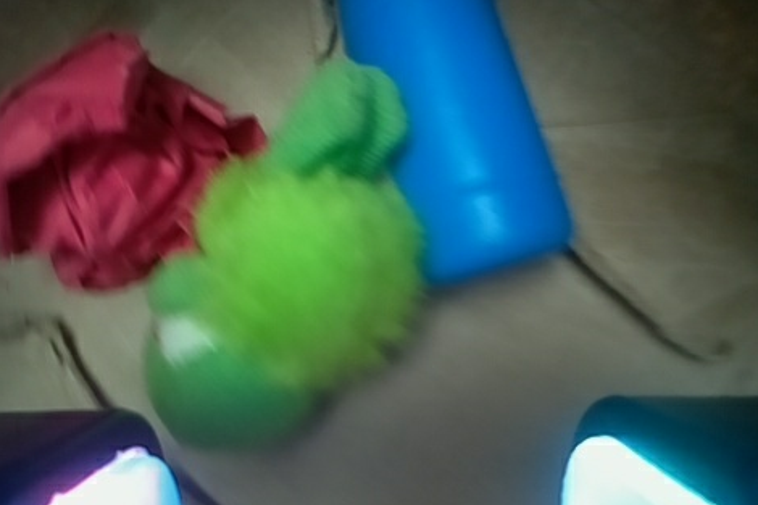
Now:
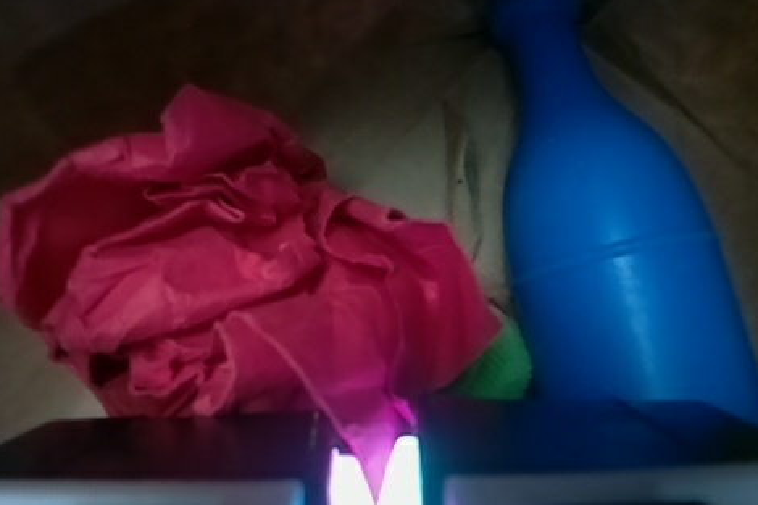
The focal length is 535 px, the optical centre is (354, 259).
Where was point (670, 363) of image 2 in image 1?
[441, 74]
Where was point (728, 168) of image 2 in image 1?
out of view
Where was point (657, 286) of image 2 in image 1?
[433, 21]
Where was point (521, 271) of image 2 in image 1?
[348, 34]
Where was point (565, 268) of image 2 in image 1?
[371, 19]
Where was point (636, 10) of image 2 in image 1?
out of view
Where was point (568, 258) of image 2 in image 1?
[373, 11]
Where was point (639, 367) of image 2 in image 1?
[419, 78]
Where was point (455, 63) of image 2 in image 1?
out of view
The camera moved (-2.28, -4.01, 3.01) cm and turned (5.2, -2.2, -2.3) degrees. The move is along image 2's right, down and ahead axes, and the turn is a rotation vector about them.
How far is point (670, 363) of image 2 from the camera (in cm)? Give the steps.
Same point in image 1: (441, 74)
Lens distortion: too large to triangulate
Depth by eye ≈ 7.3 cm
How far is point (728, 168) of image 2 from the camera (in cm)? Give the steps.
Same point in image 1: out of view, so can't triangulate
Depth by eye ≈ 10.5 cm
